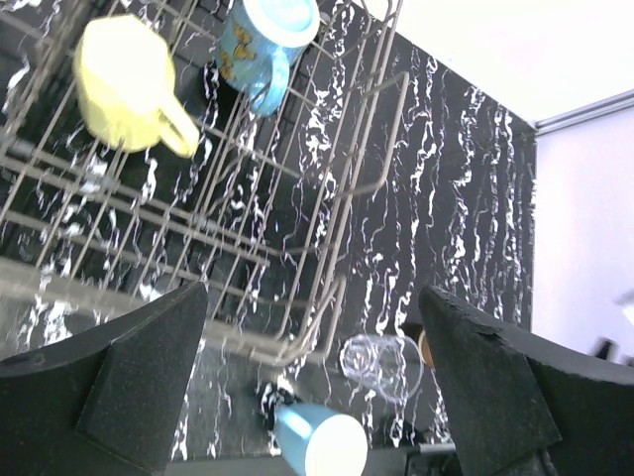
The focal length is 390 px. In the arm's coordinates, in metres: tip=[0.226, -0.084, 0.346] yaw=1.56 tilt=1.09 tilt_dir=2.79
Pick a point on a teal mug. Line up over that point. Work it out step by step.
Teal mug: pixel (322, 441)
Where the gripper would land: (151, 287)
Gap right in the picture ≈ 0.165 m
Gap up in the picture ≈ -0.164 m
Picture right, in the arm's axes = (cos(yaw), sin(yaw)) = (cos(1.56), sin(1.56)) = (0.011, 1.000)
Picture up, in the arm's axes = (-sin(yaw), cos(yaw)) = (-1.000, 0.011)
Move = gap right × picture right + gap up × picture up = 0.165 × (0.011, 1.000) + (-0.164) × (-1.000, 0.011) = (0.166, 0.163) m
Target = tip + move = (0.226, -0.084) + (0.166, 0.163) = (0.392, 0.079) m
Distance to move = √(0.166² + 0.163²) = 0.233 m
Lined up before moving (within 0.02 m)? 0.233 ≥ 0.02, so no
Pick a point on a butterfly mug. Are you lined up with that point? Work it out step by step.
Butterfly mug: pixel (267, 34)
Where the gripper would land: (151, 287)
Gap right in the picture ≈ 0.064 m
Gap up in the picture ≈ 0.246 m
Picture right, in the arm's axes = (cos(yaw), sin(yaw)) = (cos(1.56), sin(1.56)) = (0.011, 1.000)
Picture up, in the arm's axes = (-sin(yaw), cos(yaw)) = (-1.000, 0.011)
Move = gap right × picture right + gap up × picture up = 0.064 × (0.011, 1.000) + 0.246 × (-1.000, 0.011) = (-0.245, 0.067) m
Target = tip + move = (0.226, -0.084) + (-0.245, 0.067) = (-0.019, -0.017) m
Distance to move = √((-0.245)² + 0.067²) = 0.254 m
Lined up (within 0.02 m)? 0.254 ≥ 0.02, so no
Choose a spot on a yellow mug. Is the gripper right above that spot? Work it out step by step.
Yellow mug: pixel (131, 108)
Where the gripper would land: (151, 287)
Gap right in the picture ≈ -0.048 m
Gap up in the picture ≈ 0.147 m
Picture right, in the arm's axes = (cos(yaw), sin(yaw)) = (cos(1.56), sin(1.56)) = (0.011, 1.000)
Picture up, in the arm's axes = (-sin(yaw), cos(yaw)) = (-1.000, 0.011)
Move = gap right × picture right + gap up × picture up = -0.048 × (0.011, 1.000) + 0.147 × (-1.000, 0.011) = (-0.148, -0.046) m
Target = tip + move = (0.226, -0.084) + (-0.148, -0.046) = (0.078, -0.130) m
Distance to move = √((-0.148)² + (-0.046)²) = 0.155 m
Lined up (within 0.02 m)? 0.155 ≥ 0.02, so no
